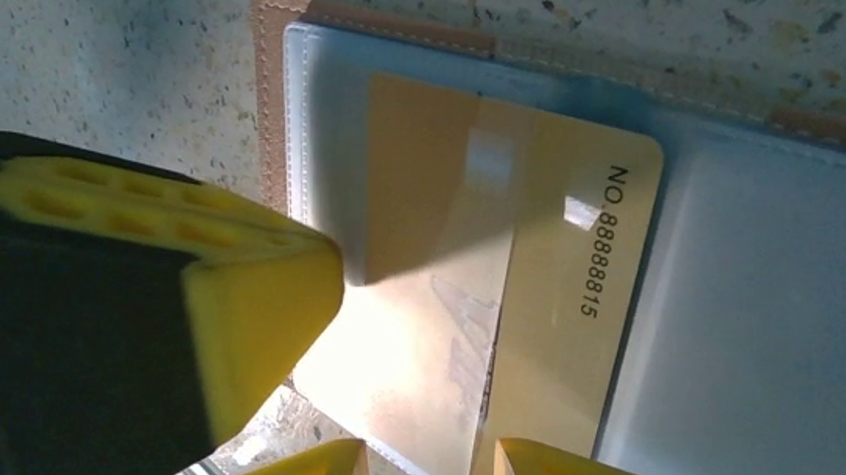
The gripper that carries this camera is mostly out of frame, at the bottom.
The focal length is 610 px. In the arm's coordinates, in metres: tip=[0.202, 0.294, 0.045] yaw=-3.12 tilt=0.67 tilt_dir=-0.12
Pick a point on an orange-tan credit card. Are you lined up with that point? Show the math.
Orange-tan credit card: at (552, 285)
Spot straight below the gripper: (533, 375)
Gap right in the picture ≈ 0.003 m
Gap up in the picture ≈ 0.020 m
Picture right, in the arm's axes = (cos(yaw), sin(yaw)) = (cos(-3.12), sin(-3.12)) = (-1.000, -0.022)
Picture up, in the arm's axes = (-sin(yaw), cos(yaw)) = (0.022, -1.000)
Move = gap right * picture right + gap up * picture up = 0.003 * (-1.000, -0.022) + 0.020 * (0.022, -1.000) = (-0.003, -0.020) m
Target = tip + move = (0.202, 0.294) + (-0.003, -0.020) = (0.199, 0.274) m
Length of the move = sqrt((-0.003)^2 + (-0.020)^2) = 0.02022 m
Lined up (within 0.02 m)? 0.02022 >= 0.02, so no
